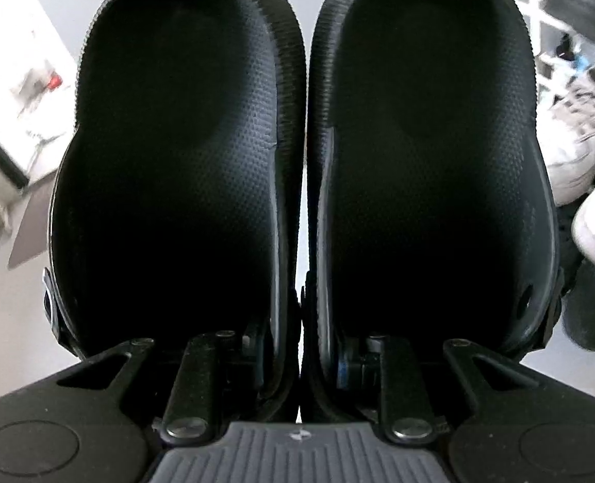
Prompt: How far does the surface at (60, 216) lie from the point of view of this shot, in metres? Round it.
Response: Roughly 0.11 metres from the viewpoint.

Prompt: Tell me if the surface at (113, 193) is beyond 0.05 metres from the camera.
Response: yep

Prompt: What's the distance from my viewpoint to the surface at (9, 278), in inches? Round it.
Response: 32 inches from the camera.

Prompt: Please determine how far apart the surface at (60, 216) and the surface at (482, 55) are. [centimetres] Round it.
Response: I get 15 centimetres.

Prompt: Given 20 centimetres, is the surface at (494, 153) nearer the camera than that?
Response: yep

